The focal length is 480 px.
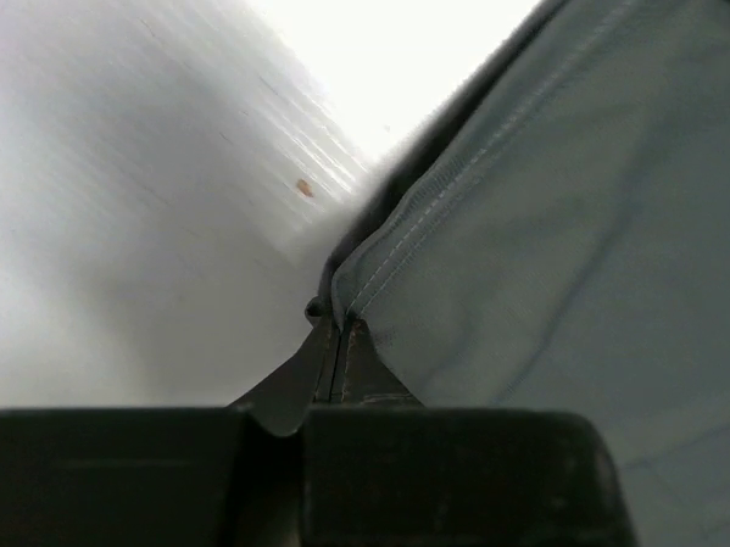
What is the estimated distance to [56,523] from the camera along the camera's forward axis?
0.097ft

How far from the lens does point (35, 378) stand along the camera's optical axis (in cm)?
16.0

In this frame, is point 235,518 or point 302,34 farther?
point 302,34

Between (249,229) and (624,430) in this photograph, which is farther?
(624,430)

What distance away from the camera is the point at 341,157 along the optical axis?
141mm

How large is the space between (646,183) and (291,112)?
0.120 m

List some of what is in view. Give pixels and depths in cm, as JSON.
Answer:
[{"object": "dark grey shirt", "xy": [566, 222], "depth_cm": 16.3}]

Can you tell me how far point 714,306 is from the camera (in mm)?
190

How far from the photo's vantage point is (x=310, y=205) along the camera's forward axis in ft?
0.480

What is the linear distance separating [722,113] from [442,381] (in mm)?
131

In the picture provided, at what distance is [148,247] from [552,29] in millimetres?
133

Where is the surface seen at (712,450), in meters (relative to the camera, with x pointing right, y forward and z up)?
(0.167, 0.229, -0.085)

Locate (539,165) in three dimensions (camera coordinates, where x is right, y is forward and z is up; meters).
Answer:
(0.056, 0.153, 0.035)

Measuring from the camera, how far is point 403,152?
14.3 centimetres

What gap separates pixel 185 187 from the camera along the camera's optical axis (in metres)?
0.138

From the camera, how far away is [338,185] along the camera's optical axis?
14.5cm

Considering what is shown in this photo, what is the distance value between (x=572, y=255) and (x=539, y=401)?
0.067 metres

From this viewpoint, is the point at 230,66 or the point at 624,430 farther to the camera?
the point at 624,430
